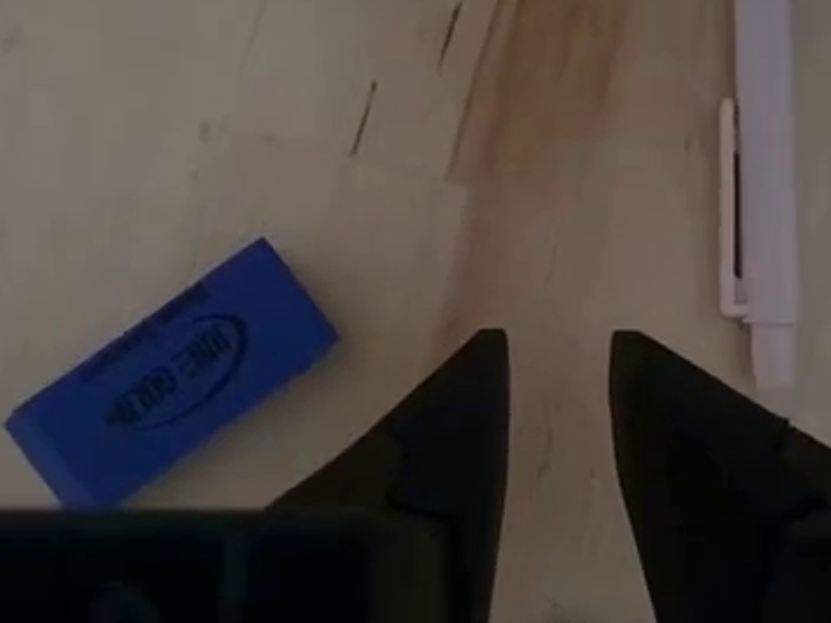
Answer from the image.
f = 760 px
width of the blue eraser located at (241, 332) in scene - 2.0 cm
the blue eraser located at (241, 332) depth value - 11.9 cm
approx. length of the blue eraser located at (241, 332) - 4.9 cm
